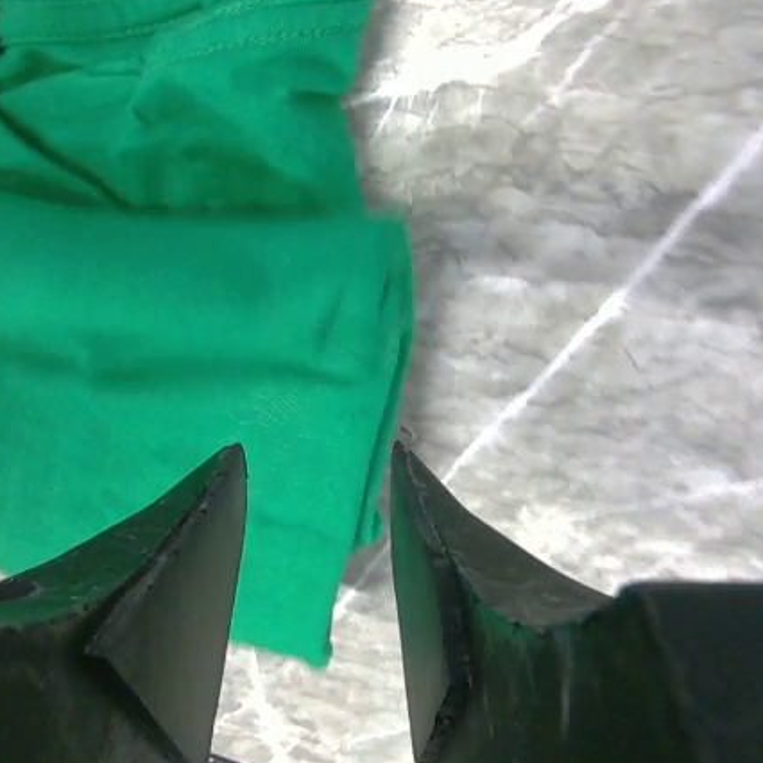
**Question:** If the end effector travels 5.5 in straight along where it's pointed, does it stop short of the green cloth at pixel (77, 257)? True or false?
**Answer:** false

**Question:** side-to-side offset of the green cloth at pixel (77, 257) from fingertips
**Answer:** 2.6 in to the left

